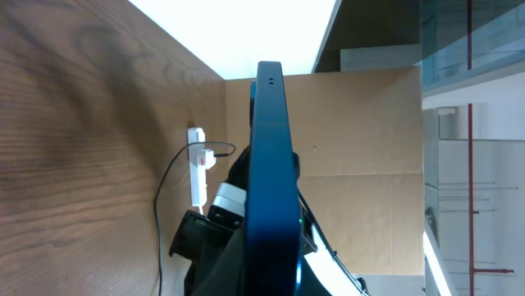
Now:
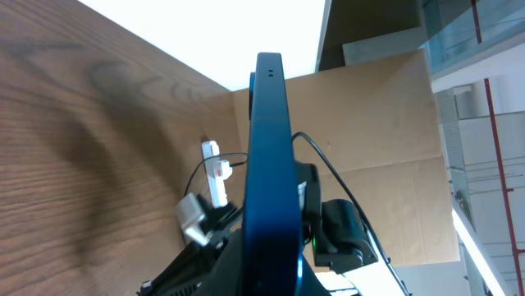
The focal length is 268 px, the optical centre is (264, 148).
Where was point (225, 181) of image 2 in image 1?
[207, 170]
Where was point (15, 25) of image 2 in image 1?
out of view
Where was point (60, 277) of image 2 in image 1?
[15, 256]
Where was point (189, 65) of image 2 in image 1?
[185, 46]
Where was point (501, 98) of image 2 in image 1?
[481, 124]
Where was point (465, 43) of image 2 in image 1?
[456, 66]
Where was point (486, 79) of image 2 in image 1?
[470, 104]
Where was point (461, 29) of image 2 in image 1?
[454, 52]
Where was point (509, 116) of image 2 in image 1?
[486, 142]
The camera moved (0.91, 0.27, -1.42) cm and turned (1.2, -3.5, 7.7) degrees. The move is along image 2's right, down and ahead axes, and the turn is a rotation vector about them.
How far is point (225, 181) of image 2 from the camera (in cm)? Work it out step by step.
Match in image 1: (207, 170)
Lens distortion: small
Corrected for the turn = (207, 170) rotated by (-1.2, 3.5, -7.7) degrees = (228, 182)
Disparity in x = 228 - 225 = 3 px, too small to triangulate
Depth ≈ 84.2 cm
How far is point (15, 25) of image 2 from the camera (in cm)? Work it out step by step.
Match in image 1: out of view, so can't triangulate
Depth ≈ 27.4 cm
